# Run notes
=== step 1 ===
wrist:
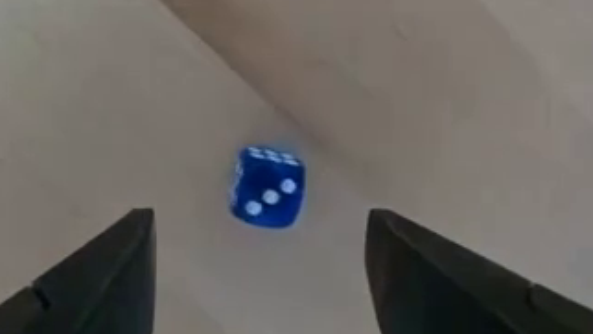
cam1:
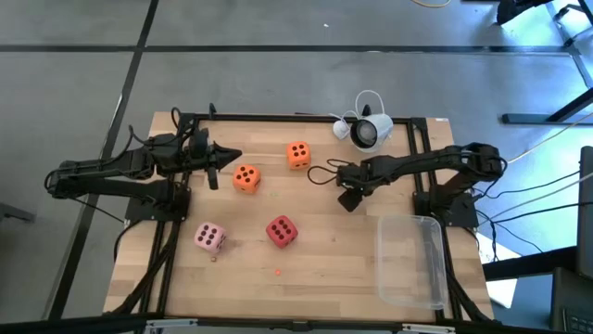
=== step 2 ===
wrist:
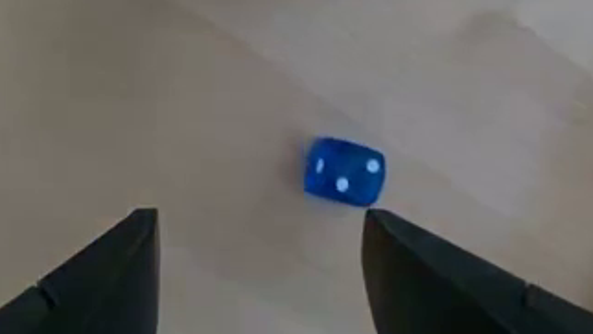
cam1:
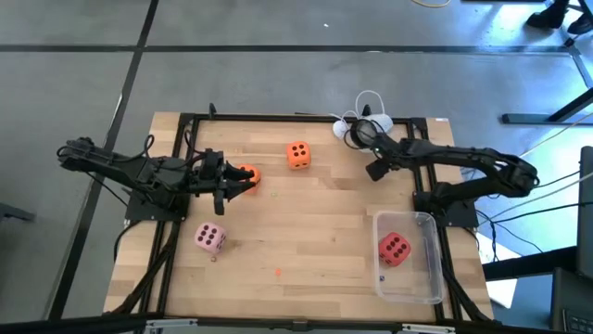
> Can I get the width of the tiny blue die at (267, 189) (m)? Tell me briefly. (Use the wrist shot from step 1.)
Just about 0.016 m.
